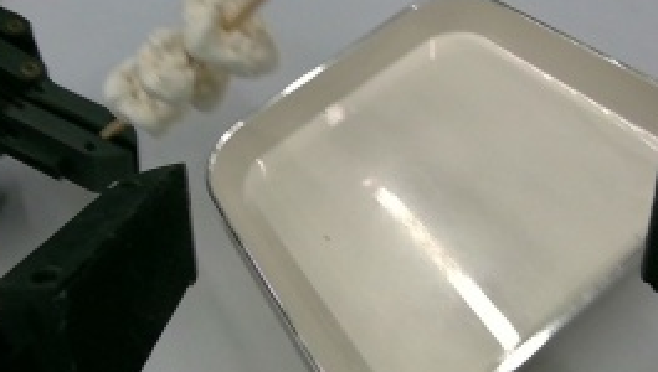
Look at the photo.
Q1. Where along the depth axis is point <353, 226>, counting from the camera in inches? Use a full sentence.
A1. The estimated depth of point <353, 226> from the camera is 8.1 inches.

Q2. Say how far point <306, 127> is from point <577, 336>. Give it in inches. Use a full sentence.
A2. The 3D distance between point <306, 127> and point <577, 336> comes to 5.6 inches.

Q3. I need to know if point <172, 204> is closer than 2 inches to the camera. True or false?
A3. false

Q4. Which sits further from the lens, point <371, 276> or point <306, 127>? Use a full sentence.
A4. Ranking point <306, 127> and point <371, 276> by depth, the farther comes out as point <306, 127>.

